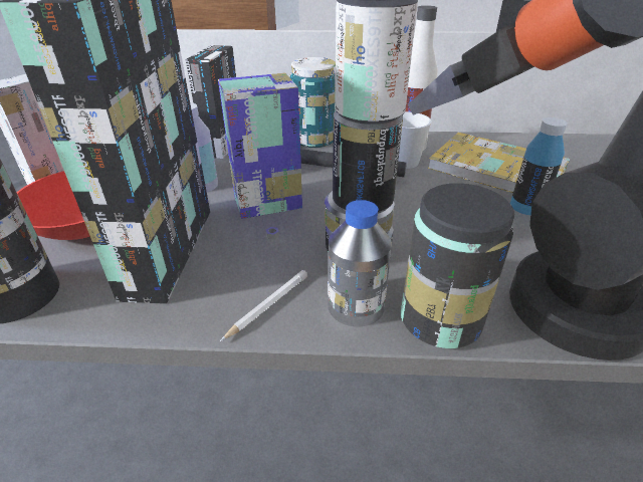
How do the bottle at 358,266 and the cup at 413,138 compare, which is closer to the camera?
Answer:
The bottle
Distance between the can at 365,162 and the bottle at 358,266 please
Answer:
11.8cm
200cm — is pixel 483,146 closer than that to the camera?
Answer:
Yes
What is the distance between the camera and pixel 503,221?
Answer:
36.2cm
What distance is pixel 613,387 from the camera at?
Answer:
124.7cm
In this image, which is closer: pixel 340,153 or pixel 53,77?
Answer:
Pixel 53,77
